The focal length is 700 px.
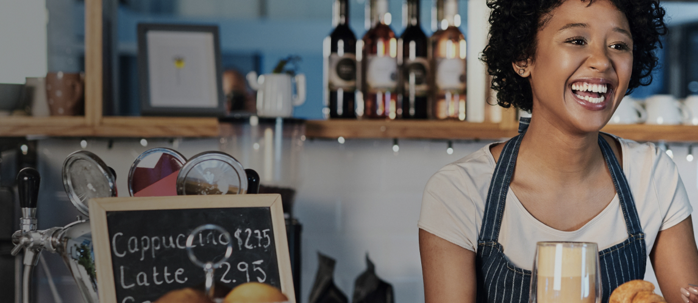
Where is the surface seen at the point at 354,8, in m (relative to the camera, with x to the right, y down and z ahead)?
(0.05, -1.35, 6.53)

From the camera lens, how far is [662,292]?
1.36 m

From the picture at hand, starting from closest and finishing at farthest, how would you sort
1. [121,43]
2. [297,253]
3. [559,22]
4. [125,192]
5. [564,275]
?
[564,275] < [559,22] < [297,253] < [125,192] < [121,43]

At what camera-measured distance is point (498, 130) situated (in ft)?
6.37

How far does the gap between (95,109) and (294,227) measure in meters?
0.62

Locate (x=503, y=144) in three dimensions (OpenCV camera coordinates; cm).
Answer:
(32, -1, 143)

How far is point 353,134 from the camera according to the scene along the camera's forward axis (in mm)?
1930

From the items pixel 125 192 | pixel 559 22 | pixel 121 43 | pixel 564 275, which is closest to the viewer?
pixel 564 275

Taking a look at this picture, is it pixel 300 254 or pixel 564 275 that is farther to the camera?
pixel 300 254

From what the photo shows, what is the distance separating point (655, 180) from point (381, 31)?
0.91m

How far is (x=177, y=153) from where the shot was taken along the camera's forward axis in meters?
1.07

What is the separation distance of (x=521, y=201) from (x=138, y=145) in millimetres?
1273

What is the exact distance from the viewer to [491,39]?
4.85 feet

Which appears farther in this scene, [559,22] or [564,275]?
[559,22]

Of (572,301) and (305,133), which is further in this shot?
(305,133)

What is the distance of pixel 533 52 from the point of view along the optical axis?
1.33 meters

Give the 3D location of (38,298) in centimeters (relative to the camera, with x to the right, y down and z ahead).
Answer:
(-92, 43, 212)

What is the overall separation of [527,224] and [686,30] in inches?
177

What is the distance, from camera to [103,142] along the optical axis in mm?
2151

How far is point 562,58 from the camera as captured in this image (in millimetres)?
1232

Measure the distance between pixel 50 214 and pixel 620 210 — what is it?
64.3 inches

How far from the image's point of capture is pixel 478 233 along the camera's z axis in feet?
4.32

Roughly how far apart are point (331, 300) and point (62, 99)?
90 centimetres
